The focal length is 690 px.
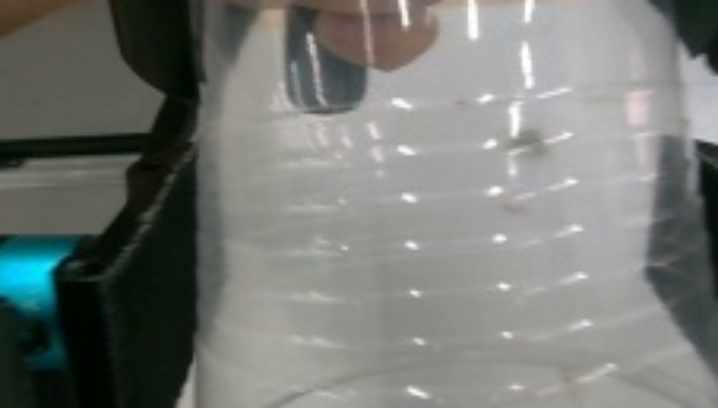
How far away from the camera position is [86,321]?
0.070 meters

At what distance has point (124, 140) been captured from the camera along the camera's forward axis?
154.1 cm

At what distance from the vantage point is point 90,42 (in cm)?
203.3

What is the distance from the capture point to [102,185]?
1463mm

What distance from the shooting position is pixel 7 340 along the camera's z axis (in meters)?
0.062

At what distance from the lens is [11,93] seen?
1.813 metres

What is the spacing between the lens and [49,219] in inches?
54.36

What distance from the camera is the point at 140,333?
0.074 metres

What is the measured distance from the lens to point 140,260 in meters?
0.074
